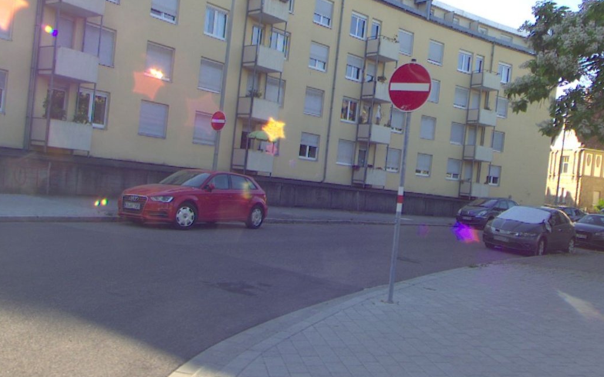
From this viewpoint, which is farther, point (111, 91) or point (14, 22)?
point (111, 91)

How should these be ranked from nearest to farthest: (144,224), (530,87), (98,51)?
(530,87)
(144,224)
(98,51)

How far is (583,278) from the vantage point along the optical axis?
11.3 m

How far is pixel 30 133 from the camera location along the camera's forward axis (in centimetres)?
2433

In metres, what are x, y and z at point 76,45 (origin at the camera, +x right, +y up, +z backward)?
(-9.60, 5.90, -25.64)

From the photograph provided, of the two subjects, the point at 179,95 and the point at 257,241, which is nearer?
the point at 257,241

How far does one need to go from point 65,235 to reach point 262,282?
4599 millimetres

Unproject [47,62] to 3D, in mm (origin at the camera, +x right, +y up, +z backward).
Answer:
(-10038, 4824, -23846)

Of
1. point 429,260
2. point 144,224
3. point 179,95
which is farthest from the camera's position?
point 179,95

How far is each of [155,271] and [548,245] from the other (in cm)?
1286

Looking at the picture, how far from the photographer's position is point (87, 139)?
2481 centimetres

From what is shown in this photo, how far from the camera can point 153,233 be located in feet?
40.8

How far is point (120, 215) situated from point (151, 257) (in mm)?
4680

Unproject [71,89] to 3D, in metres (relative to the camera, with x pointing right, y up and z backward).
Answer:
(-9.82, 4.06, -25.66)

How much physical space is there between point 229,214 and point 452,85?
110 ft

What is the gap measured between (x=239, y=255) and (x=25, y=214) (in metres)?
5.46

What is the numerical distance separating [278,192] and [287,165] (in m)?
11.1

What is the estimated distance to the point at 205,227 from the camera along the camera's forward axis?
15.3 metres

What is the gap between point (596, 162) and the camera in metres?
70.5

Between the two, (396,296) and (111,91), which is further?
(111,91)

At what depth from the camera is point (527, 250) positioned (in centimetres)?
1637

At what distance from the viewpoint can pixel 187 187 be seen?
15619 millimetres

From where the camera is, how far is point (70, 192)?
1728 cm
